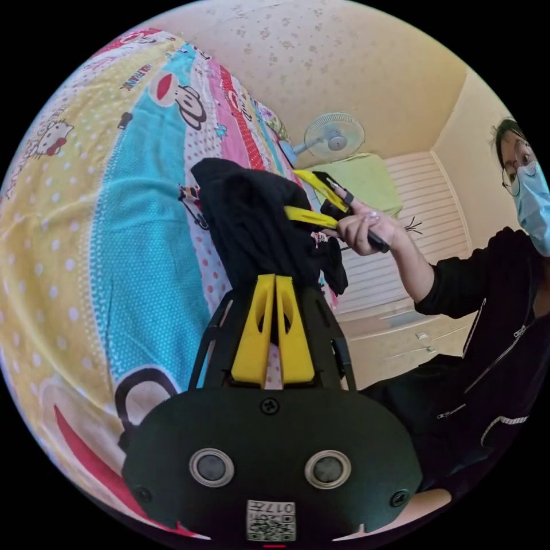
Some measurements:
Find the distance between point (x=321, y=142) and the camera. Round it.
38 in
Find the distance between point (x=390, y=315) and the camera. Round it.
86 in
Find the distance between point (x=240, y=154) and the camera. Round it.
14 in
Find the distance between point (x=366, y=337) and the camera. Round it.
66 in
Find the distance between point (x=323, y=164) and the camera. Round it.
73 in
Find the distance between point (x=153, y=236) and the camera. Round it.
5 in
